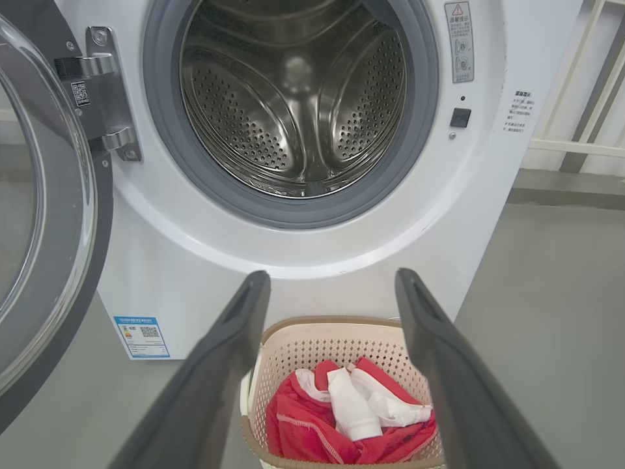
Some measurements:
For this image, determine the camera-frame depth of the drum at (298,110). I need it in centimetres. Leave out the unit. 80.9
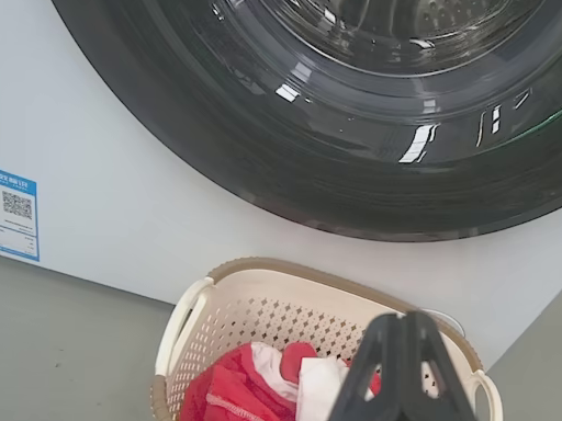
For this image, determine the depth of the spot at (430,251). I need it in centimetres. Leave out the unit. 54.6
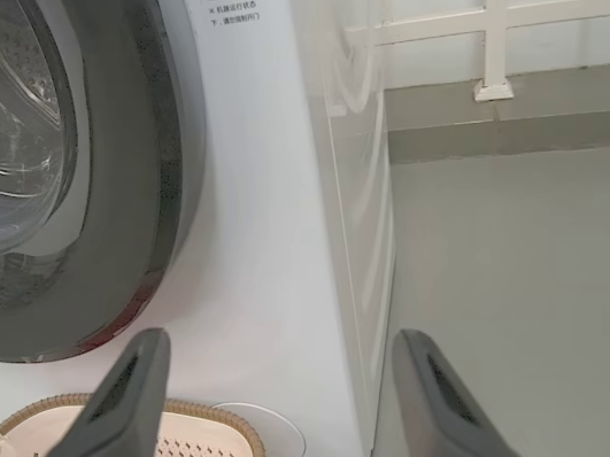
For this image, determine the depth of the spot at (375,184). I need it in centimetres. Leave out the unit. 71.7
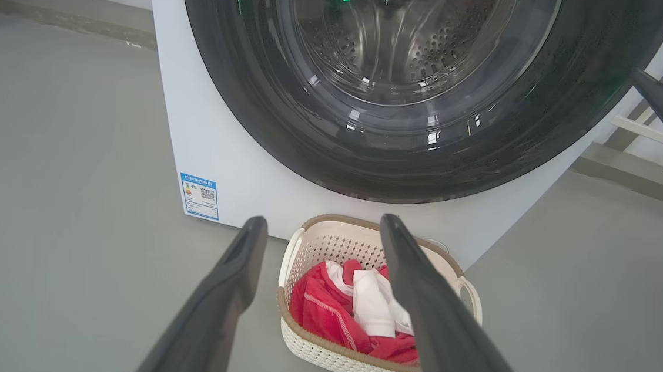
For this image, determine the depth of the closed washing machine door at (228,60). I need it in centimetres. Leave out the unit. 39.0
